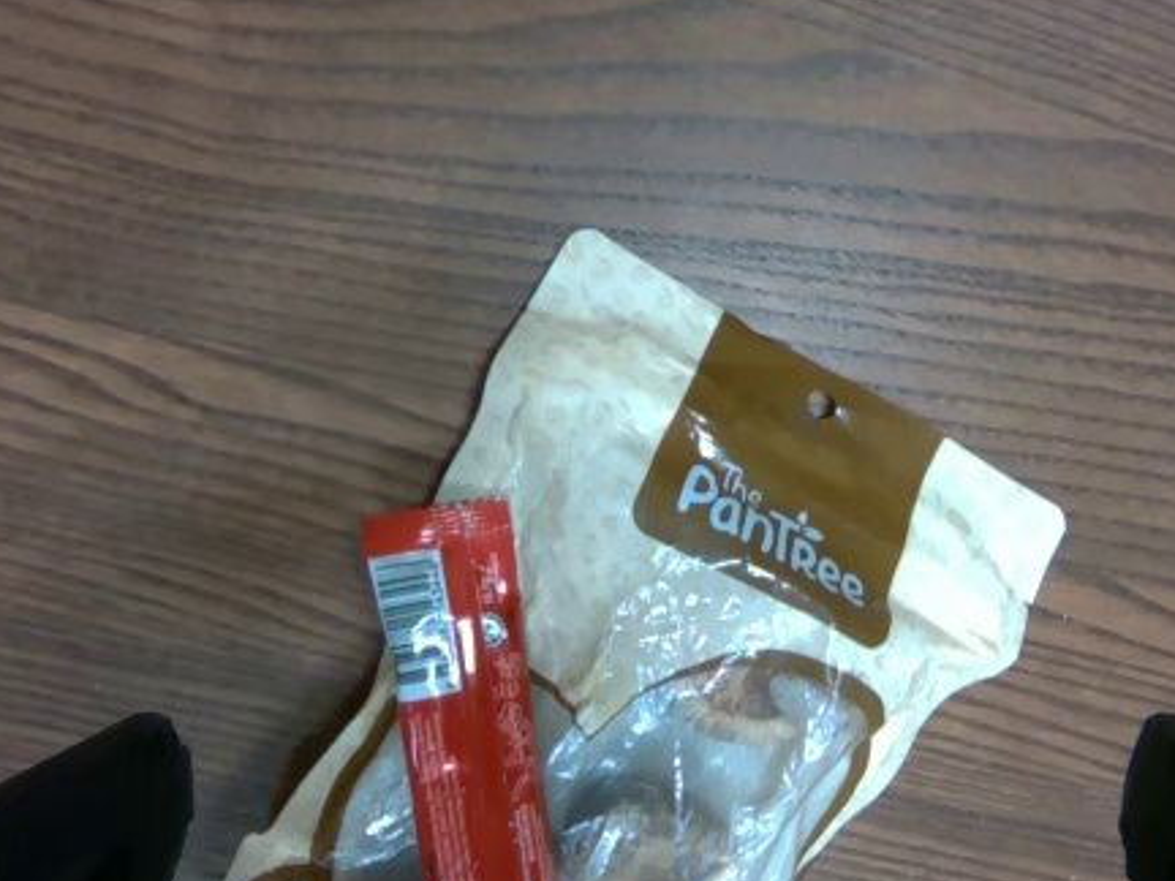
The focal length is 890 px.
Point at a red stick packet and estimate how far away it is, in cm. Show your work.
Position in the image: (441, 550)
Endpoints: (405, 734), (531, 718)
Apparent span = √((531 - 405)² + (734 - 718)²) = 127 px
True span ≈ 2.8 cm
Distance = focal length × true span / apparent span = 890 × 2.8 / 127 = 19.6 cm
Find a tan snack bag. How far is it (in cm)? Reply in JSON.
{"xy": [787, 556], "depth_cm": 20.7}
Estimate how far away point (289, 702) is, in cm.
21.7
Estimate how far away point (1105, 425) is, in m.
0.25
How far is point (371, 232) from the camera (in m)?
0.22
